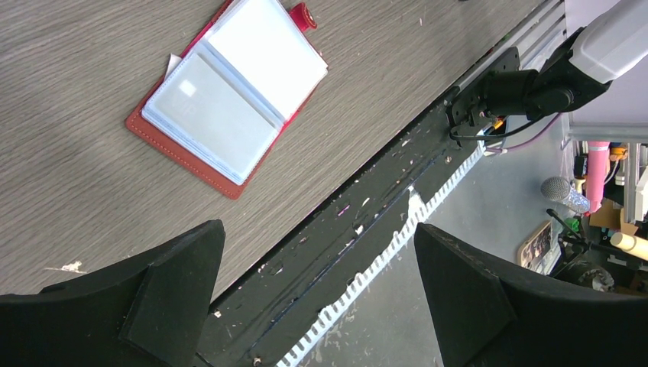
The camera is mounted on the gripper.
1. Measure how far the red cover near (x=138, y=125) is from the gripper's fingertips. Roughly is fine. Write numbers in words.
seventeen centimetres
